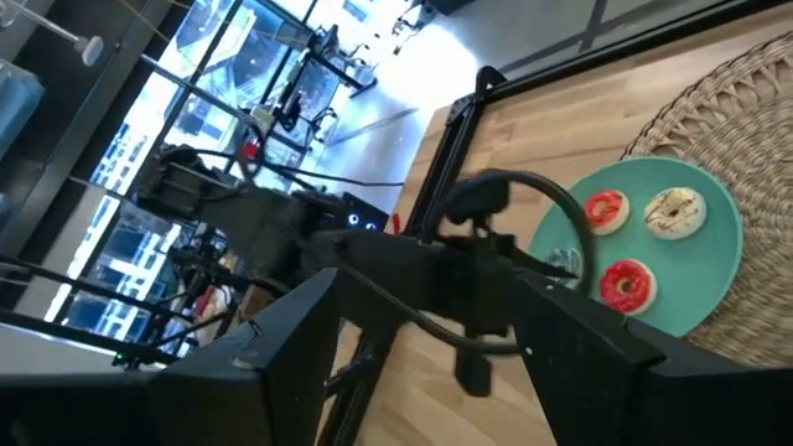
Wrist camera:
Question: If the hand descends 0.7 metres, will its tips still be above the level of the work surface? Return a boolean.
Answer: False.

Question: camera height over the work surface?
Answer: 0.384 metres.

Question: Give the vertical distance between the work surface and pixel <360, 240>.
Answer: 0.278 metres.

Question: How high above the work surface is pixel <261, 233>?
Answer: 0.313 metres.

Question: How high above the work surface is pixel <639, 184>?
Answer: 0.019 metres.

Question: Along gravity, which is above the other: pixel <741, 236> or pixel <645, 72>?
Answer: Pixel <741, 236>.

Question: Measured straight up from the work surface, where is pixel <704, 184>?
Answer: 0.025 metres.

